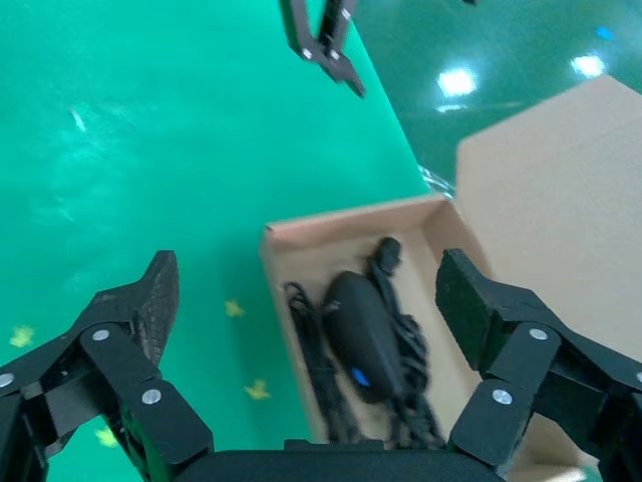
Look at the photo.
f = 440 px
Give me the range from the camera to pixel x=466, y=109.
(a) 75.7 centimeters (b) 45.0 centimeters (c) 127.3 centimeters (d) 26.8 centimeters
c
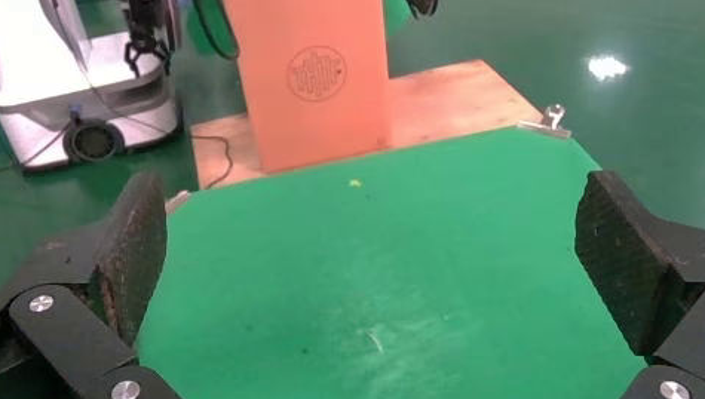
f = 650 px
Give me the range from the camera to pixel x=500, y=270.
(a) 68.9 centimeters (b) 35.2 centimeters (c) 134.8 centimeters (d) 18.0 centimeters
a
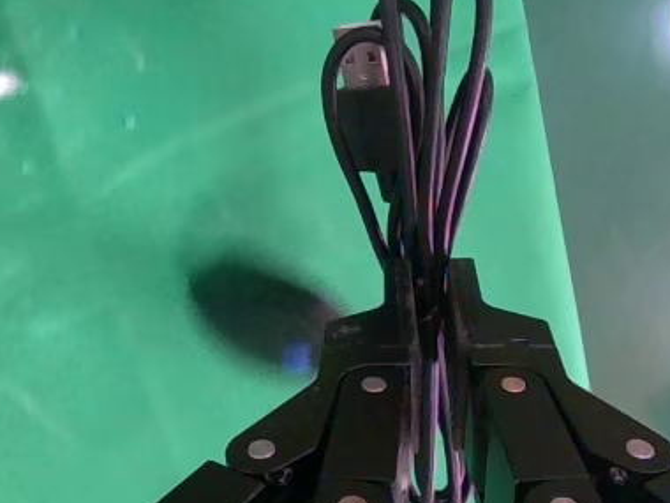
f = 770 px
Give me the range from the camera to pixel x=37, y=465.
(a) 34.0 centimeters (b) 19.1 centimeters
a
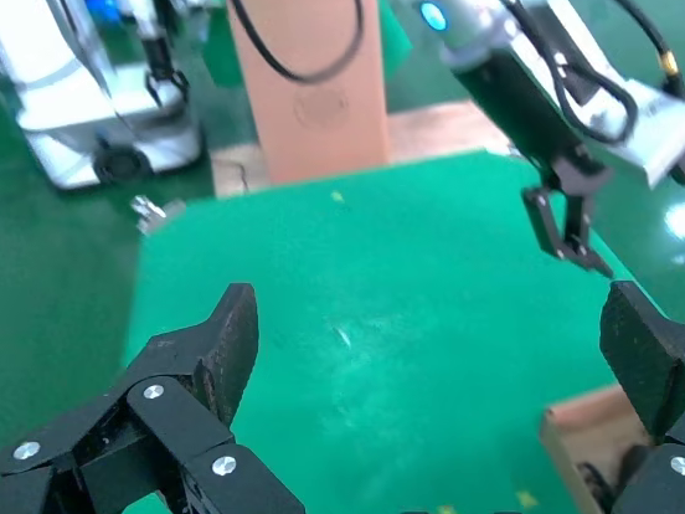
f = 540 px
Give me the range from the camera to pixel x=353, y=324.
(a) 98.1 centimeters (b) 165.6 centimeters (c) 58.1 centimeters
c
